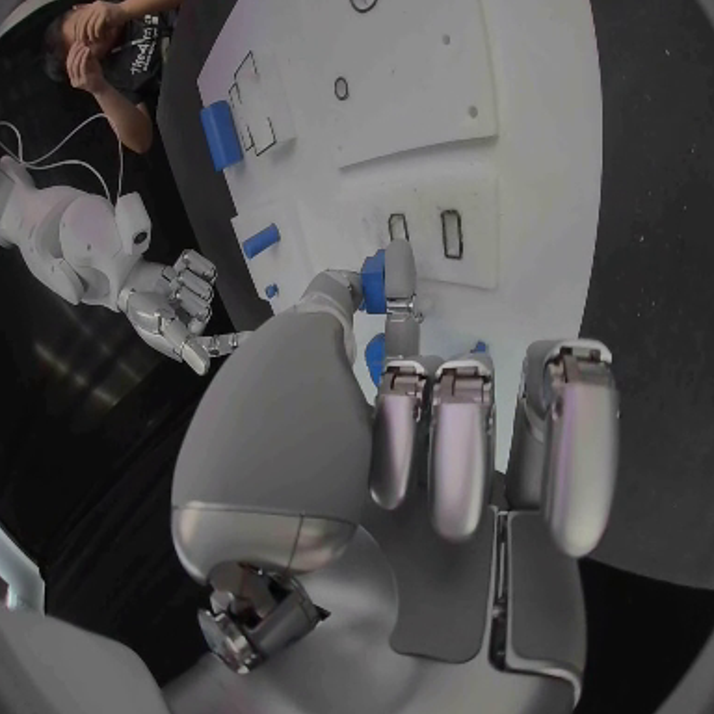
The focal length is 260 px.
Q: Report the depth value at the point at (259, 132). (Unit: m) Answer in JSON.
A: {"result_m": 0.170}
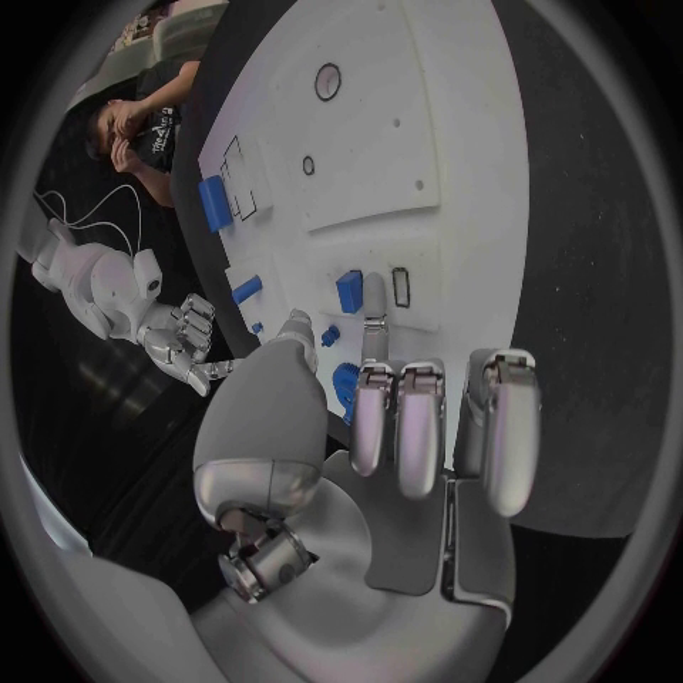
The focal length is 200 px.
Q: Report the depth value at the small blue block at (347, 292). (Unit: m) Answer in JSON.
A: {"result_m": 0.137}
